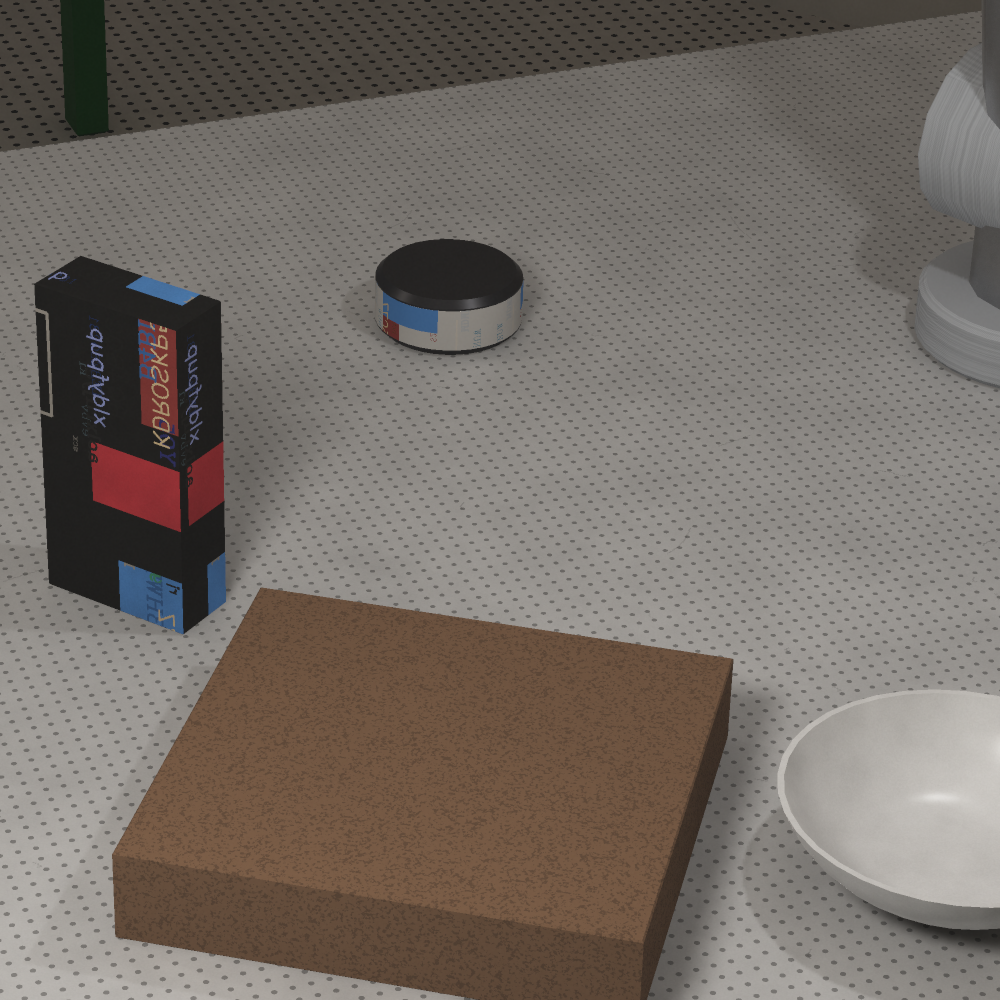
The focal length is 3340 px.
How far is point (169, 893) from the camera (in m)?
1.420
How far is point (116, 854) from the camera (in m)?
1.417
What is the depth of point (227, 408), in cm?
184.0
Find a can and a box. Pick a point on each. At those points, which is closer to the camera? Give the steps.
Can: at (448, 296), depth ≈ 188.6 cm
Box: at (429, 803), depth ≈ 145.3 cm
Comparison: 145.3 < 188.6
Answer: box
